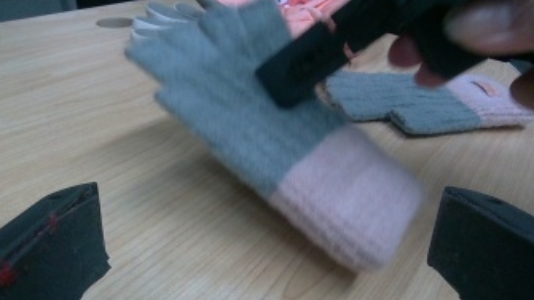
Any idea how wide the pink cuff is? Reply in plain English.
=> Approximately 5.5 centimeters.
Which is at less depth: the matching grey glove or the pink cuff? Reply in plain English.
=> The pink cuff, I think.
